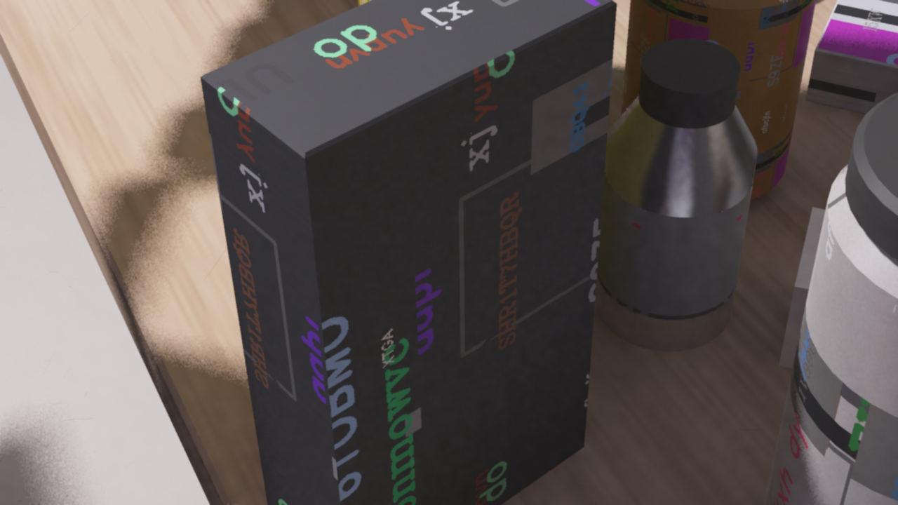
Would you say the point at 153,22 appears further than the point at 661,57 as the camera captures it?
Yes

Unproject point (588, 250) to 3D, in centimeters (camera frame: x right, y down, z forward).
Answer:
(3.8, -0.1, 39.0)

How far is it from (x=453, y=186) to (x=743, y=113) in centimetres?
19.9

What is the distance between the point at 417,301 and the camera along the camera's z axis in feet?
1.146

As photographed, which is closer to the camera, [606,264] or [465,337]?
[465,337]

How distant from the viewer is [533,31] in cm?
33.1

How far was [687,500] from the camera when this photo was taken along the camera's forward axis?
43.3cm

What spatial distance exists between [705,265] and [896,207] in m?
0.153

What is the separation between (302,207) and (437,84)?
0.041 metres

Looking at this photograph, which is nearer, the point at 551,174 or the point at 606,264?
the point at 551,174

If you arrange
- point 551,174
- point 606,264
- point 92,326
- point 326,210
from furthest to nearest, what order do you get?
1. point 92,326
2. point 606,264
3. point 551,174
4. point 326,210

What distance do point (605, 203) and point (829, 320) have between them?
0.448 ft

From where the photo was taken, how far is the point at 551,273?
384mm

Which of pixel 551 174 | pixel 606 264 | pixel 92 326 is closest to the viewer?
pixel 551 174

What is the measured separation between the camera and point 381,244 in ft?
1.078

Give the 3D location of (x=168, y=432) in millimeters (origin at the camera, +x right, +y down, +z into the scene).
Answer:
(-296, 190, 1490)

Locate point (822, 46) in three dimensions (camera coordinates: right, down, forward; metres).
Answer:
(0.152, -0.084, 0.573)

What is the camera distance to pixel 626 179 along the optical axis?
0.443 metres

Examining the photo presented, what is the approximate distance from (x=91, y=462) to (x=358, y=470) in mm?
1155

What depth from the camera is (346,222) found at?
317 millimetres

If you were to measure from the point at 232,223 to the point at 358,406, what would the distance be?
0.184 feet

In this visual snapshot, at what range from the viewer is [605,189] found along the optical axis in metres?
0.461

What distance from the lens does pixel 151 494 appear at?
4.684ft
